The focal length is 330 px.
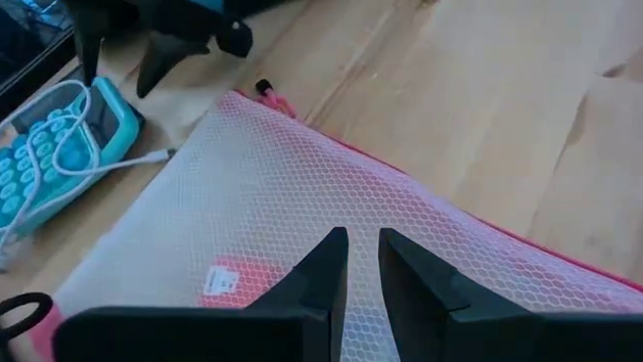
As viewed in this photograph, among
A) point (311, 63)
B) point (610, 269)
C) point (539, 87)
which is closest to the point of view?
point (610, 269)

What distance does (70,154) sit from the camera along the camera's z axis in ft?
0.946

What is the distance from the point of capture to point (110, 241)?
0.839 feet

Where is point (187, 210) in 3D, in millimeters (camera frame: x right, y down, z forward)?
(-99, 22, 244)

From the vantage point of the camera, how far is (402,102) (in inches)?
10.09

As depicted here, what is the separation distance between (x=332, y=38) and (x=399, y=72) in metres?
0.086

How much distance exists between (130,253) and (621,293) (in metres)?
0.291

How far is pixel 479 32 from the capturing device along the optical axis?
0.270 metres

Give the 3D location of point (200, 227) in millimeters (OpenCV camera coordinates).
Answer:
(-85, 33, 234)

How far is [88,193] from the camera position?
1.003 feet

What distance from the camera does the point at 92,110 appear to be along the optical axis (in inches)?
12.27

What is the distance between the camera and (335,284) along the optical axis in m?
0.064

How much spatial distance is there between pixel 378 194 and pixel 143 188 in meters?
0.212

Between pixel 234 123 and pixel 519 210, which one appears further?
pixel 234 123

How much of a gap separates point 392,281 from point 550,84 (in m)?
0.227

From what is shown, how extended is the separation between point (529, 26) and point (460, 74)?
0.229ft

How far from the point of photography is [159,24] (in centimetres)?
25.9

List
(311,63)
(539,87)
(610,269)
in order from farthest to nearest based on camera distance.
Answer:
(311,63), (539,87), (610,269)

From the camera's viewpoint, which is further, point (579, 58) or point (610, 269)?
point (579, 58)

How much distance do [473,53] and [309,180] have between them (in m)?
0.170

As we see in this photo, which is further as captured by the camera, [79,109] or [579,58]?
[79,109]

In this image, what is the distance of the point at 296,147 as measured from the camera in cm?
22.4

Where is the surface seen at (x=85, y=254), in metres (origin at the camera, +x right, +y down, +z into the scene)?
(-0.194, 0.060, 0.269)
